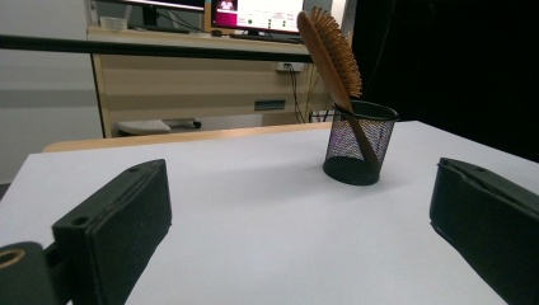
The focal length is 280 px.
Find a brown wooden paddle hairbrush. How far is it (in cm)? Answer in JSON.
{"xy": [324, 41], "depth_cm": 31.3}
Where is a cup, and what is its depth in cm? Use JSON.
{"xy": [361, 128], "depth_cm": 34.4}
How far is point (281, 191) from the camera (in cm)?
34.4
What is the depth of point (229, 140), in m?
0.482
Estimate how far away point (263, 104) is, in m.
1.701
